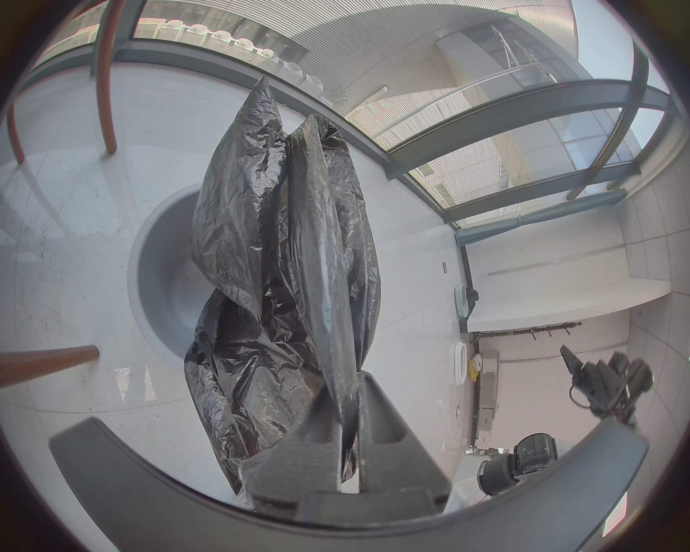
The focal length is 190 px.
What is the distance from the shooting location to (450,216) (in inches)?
76.81

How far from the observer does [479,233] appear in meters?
2.204

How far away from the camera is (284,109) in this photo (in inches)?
21.07

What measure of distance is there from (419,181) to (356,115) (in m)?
0.836

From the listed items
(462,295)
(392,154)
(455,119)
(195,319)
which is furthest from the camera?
(462,295)

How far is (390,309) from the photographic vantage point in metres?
0.834

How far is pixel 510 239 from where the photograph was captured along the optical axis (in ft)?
7.038

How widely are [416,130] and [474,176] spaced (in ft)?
2.824

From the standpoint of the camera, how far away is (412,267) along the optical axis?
1092 millimetres

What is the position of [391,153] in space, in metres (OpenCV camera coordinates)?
(0.274, -0.747, 0.992)

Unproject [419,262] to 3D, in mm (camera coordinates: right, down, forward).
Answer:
(484, -94, 1193)

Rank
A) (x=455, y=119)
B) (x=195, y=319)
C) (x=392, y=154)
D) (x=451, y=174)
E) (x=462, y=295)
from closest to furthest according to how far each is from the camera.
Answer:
(x=195, y=319) → (x=455, y=119) → (x=392, y=154) → (x=451, y=174) → (x=462, y=295)

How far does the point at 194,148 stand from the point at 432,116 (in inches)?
41.17

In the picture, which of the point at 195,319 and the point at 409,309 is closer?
the point at 195,319

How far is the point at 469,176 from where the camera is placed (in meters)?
1.287

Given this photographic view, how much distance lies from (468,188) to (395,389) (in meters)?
1.811

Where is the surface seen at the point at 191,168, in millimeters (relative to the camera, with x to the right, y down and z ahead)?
(-360, -251, 315)

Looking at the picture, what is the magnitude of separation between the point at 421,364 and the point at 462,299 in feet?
4.166

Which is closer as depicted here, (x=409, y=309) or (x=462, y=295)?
(x=409, y=309)

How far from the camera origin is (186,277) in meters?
0.292

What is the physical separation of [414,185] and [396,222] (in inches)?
20.25

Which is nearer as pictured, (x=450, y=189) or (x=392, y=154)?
(x=392, y=154)

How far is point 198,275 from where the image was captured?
12.41 inches
